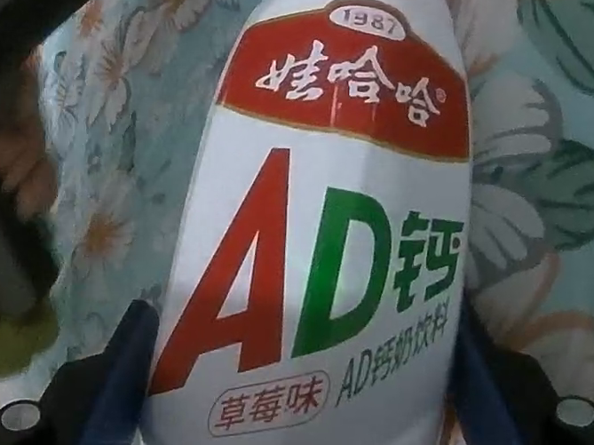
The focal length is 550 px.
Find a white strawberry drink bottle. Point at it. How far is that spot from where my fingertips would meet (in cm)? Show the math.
Where the fingertips would meet: pixel (297, 326), depth ≈ 12.9 cm
White strawberry drink bottle: pixel (291, 423), depth ≈ 7.6 cm
Forward = object depth - fingertip depth = 7.6 - 12.9 = -5.3 cm
Right of the fingertips ≈ -0.1 cm
Down from the fingertips ≈ 0.1 cm
Distance = √(forward² + right² + down²) = √((-5.3)² + (-0.1)² + 0.1²) = 5.3 cm
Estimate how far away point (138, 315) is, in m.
0.096
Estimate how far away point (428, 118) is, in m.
0.094
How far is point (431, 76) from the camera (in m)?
0.097
